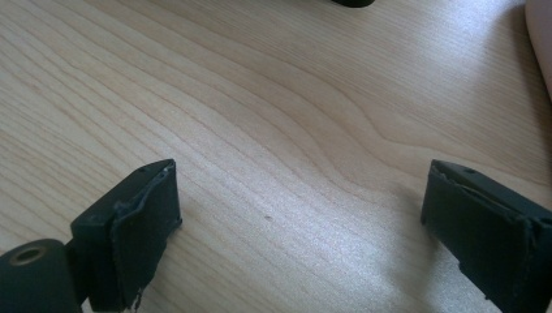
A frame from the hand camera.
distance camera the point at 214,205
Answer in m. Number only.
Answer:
0.103
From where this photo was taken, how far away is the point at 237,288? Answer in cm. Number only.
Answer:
9.0
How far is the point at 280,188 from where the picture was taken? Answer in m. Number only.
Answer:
0.106
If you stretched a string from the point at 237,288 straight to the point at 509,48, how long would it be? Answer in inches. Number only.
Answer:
6.6
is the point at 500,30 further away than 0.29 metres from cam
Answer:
no
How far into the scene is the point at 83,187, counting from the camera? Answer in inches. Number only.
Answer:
4.2
